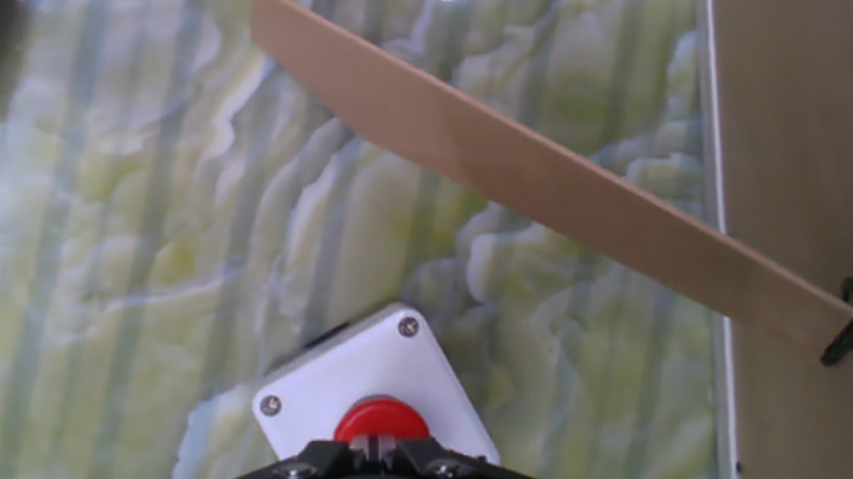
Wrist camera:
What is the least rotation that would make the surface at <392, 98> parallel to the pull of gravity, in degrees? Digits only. 10
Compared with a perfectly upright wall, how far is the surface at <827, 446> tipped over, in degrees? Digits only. 16
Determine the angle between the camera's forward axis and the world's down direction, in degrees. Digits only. 8
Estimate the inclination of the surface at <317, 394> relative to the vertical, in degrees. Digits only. 88
